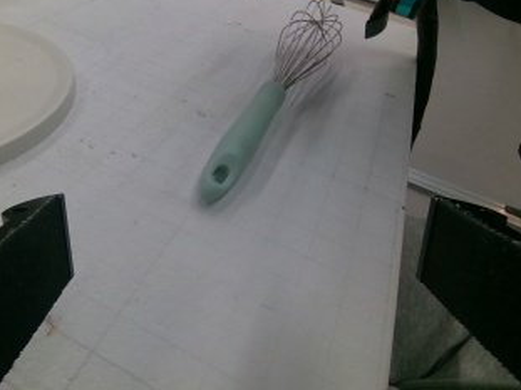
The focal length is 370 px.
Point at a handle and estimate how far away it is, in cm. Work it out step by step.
Pixel: (240, 141)
Opposite edges: (226, 131), (255, 151)
Span in the image = sqrt((255 - 226)**2 + (151 - 131)**2) = 35 px
Physical span ~ 2.4 cm
Depth = focal length * physical span / span in the image = 370 * 2.4 / 35 = 25.4 cm
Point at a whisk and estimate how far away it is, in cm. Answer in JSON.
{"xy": [310, 37], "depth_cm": 43.7}
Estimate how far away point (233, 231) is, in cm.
21.3
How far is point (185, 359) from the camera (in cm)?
15.9
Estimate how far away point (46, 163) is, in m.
0.231
